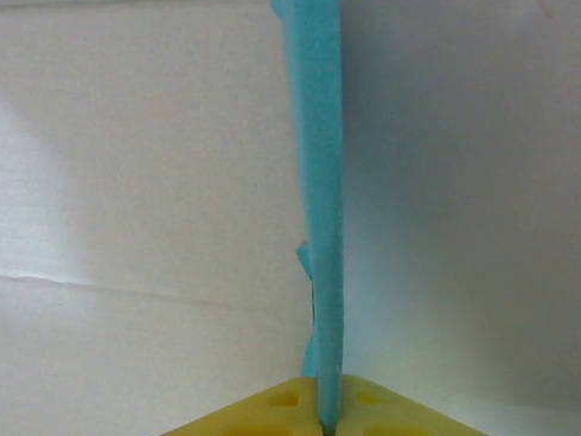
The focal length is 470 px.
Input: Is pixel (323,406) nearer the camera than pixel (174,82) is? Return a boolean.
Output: True
